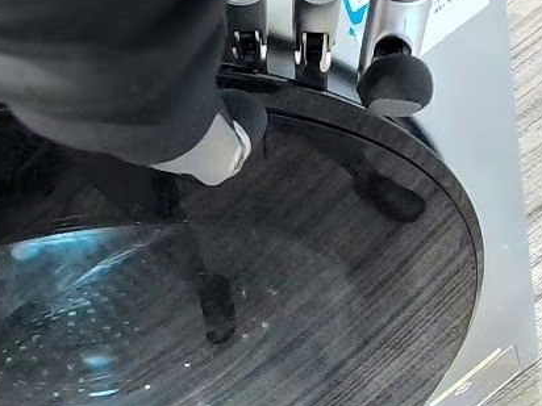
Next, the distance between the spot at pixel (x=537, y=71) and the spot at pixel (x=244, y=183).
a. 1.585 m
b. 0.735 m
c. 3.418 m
b
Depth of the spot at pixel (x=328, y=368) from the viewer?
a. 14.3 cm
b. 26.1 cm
b
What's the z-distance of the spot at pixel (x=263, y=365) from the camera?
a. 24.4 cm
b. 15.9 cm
a
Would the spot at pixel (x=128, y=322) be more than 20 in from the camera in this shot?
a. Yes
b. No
b
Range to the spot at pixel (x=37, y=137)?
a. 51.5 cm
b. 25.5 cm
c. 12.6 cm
c
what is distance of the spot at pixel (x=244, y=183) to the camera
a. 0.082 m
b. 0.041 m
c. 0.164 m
c
